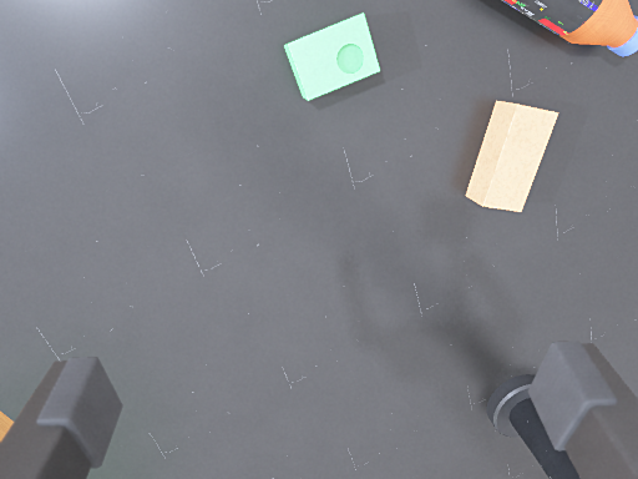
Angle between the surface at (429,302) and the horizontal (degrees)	0
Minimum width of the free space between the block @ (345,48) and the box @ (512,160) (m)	0.129
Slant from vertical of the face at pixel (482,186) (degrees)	1
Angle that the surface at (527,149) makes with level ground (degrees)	0
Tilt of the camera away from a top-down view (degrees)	24
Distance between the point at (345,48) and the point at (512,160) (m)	0.185
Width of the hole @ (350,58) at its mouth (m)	0.022
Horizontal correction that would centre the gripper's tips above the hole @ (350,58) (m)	0.099
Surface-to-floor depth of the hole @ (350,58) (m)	0.005
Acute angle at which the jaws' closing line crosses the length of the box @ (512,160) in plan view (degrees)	78
